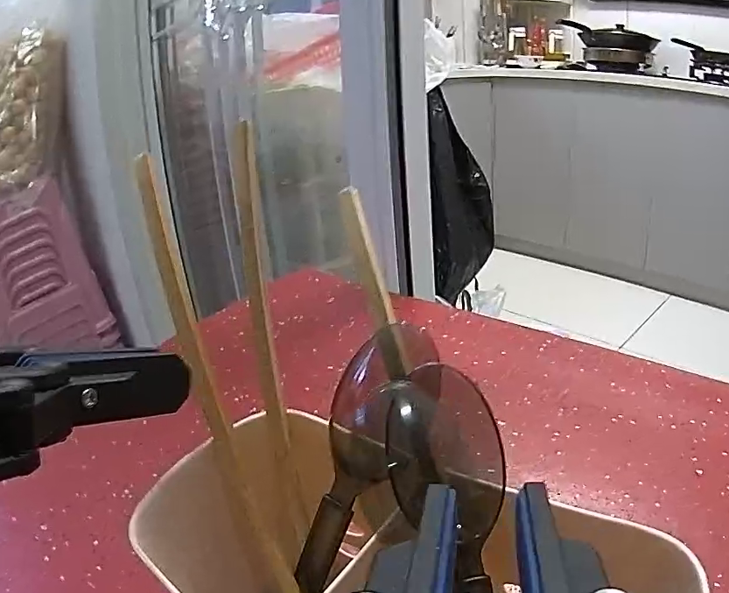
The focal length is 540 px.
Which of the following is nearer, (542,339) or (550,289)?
(542,339)

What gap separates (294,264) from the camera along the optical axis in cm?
86.7

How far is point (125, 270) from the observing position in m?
1.23

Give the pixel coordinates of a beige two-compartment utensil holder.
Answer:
[671, 558]

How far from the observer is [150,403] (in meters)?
0.15

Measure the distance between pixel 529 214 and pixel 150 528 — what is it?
6.955 ft

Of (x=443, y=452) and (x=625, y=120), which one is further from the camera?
(x=625, y=120)

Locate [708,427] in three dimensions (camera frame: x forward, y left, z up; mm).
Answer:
(323, -246, -91)

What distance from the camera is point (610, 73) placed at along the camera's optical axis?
1.62 m

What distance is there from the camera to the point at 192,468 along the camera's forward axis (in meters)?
0.17

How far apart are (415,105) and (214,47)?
41.8 centimetres

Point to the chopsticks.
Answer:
(172, 295)

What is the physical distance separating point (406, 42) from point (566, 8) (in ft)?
6.73

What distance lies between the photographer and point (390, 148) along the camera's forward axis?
1.817 ft

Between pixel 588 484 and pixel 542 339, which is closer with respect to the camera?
pixel 588 484

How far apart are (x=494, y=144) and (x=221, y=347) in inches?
72.40

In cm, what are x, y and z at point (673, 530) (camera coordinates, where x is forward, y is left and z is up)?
(24.7, -17.1, -13.1)

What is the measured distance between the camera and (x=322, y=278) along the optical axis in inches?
26.55

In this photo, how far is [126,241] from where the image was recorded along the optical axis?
1.16 metres
